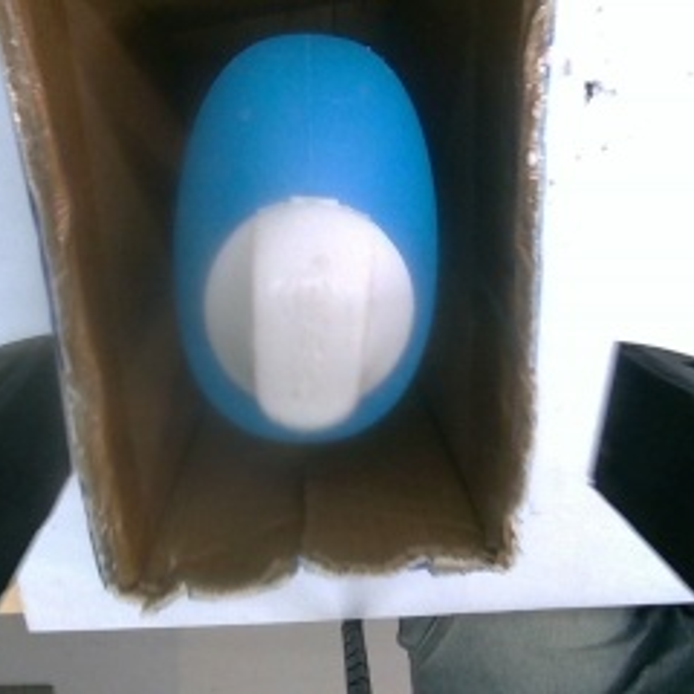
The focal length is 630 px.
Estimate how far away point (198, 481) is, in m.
0.20
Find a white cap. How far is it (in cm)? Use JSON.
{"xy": [310, 319], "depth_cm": 9.0}
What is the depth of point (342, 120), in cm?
10.7
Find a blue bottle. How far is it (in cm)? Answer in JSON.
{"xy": [310, 160], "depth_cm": 10.2}
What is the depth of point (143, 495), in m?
0.17
